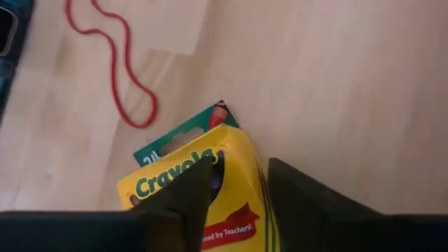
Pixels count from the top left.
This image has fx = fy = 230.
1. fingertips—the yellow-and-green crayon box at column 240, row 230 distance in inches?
roughly 1.1in
